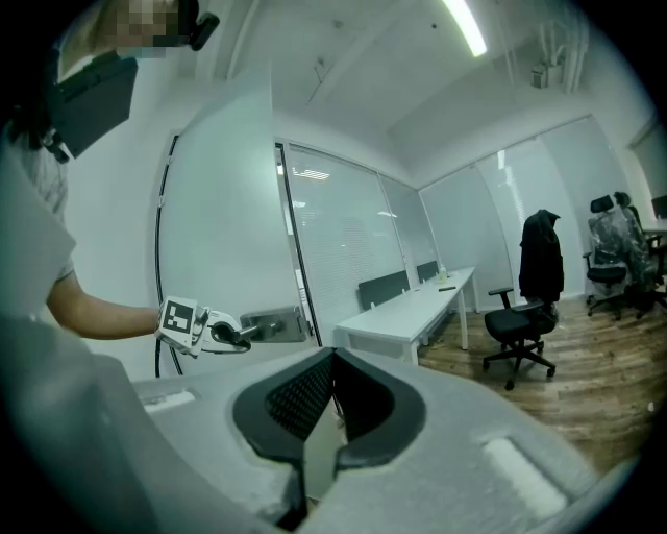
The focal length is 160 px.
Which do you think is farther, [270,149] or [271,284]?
[270,149]

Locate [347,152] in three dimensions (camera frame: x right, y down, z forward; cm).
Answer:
(11.8, -129.3, 156.8)

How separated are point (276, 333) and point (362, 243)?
1.21m

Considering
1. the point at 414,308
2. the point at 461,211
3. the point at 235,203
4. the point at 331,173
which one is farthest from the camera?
the point at 461,211

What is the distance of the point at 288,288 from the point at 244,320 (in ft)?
2.03

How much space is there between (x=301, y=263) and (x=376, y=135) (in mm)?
2575

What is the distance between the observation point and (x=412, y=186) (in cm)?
237.0

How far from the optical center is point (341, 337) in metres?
1.10

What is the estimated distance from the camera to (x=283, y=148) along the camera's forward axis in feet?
3.56

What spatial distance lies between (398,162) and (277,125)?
207.6 centimetres

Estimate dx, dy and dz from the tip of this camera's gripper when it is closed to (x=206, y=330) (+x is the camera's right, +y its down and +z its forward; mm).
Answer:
(-267, 83, 154)

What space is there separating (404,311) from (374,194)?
4.381 ft

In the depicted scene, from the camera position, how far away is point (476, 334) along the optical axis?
1.42 metres

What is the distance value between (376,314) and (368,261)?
1.677ft

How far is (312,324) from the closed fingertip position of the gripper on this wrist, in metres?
0.98

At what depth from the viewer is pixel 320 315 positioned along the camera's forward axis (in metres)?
1.05

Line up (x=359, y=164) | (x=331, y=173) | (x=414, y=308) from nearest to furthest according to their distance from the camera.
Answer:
(x=414, y=308), (x=331, y=173), (x=359, y=164)

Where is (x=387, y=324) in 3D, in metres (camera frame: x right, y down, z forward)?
(0.286, 0.339, 0.842)

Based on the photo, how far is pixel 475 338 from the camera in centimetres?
135.5

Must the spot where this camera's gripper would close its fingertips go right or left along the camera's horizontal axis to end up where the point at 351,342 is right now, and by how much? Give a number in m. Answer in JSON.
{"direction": "right", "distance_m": 0.115}

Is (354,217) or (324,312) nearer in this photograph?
(324,312)

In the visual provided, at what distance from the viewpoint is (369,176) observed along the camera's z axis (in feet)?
5.63

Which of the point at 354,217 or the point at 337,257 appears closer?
the point at 337,257

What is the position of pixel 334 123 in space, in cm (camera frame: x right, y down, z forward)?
(-4.0, -176.8, 155.7)

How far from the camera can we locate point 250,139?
94.0 cm

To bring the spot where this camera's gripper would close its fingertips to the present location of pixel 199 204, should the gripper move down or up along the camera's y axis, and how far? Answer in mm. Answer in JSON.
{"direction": "up", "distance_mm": 410}

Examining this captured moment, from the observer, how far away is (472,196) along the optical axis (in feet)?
5.98
